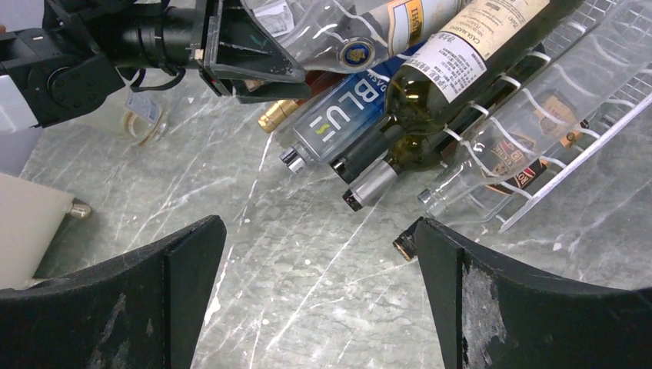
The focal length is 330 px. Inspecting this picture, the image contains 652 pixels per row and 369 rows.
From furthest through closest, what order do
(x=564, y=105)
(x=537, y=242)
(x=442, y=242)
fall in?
1. (x=537, y=242)
2. (x=564, y=105)
3. (x=442, y=242)

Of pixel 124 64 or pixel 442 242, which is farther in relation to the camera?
pixel 124 64

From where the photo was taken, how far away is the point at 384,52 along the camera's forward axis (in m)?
0.32

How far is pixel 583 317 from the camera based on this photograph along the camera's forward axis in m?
0.05

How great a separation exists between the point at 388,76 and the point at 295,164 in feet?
0.52

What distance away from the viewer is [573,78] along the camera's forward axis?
0.922 feet

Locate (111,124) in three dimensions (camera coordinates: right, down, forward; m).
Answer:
(-0.340, -0.091, 0.511)

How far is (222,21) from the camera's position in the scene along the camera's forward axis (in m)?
0.30

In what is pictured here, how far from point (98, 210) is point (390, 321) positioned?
1.686ft

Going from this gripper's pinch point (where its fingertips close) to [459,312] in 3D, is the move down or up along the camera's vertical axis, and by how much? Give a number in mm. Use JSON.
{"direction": "down", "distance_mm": 20}

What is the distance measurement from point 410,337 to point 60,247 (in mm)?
585

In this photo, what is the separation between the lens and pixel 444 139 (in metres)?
0.39

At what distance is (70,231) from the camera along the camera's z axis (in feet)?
1.86

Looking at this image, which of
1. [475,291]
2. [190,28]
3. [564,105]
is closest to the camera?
[475,291]

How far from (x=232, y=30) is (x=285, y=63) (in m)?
0.06

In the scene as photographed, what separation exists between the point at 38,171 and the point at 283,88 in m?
0.59

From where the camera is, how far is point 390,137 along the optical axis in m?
0.32

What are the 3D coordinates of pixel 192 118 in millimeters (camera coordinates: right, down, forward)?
(-240, -111, 573)

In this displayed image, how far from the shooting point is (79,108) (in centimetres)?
30.0

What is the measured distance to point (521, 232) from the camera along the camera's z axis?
392 mm

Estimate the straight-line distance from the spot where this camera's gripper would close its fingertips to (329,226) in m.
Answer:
0.31

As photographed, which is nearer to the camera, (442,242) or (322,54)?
(442,242)

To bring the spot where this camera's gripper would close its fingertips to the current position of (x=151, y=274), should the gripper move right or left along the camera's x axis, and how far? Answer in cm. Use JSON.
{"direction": "left", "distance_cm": 4.4}

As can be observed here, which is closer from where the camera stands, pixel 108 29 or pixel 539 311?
pixel 539 311

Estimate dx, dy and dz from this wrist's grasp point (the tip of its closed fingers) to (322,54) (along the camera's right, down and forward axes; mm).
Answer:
(-3, -142, 170)

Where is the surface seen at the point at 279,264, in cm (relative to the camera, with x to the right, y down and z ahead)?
(-7.1, 11.1, 45.4)

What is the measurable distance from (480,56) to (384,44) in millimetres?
87
